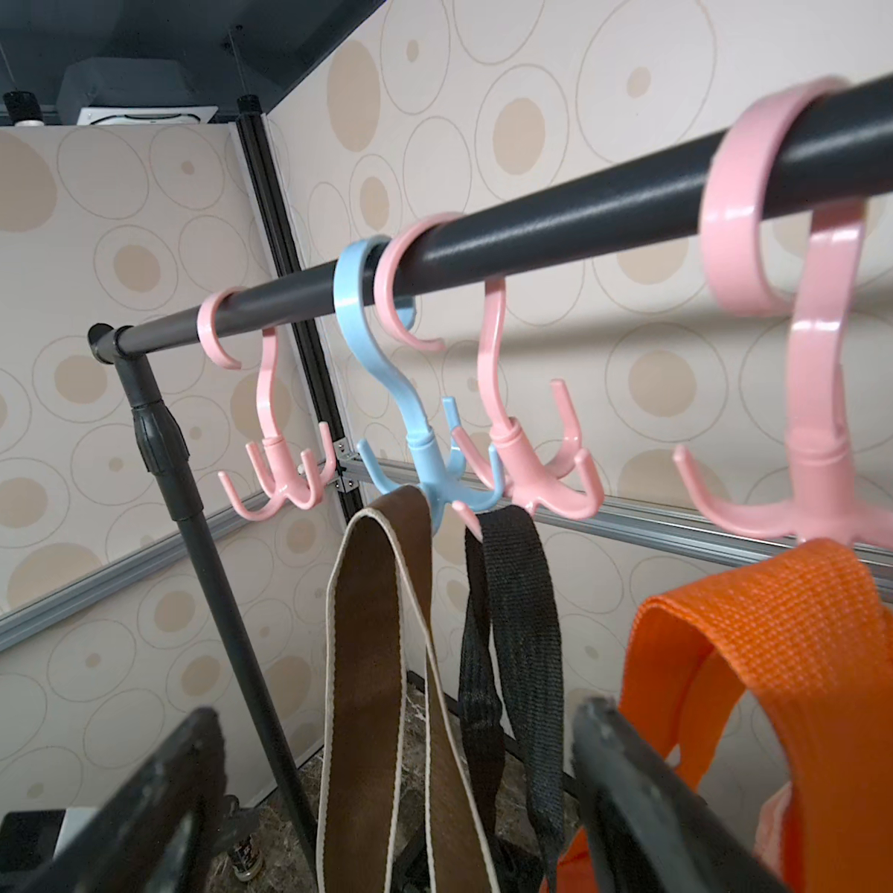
Input: Which is nearer the fingertip pads, the blue hook at (438,472) or the black strap at (508,571)?
Output: black strap
Input: Along the approach direction, how far must the gripper still advance to reach the pink hook at (815,370), in millimetres? Just the number.
Output: 48
Input: Give me the side offset to the pink hook at (815,370), measured from the fingertips. [millimetres] Just the number. Positive means right.
Output: 95
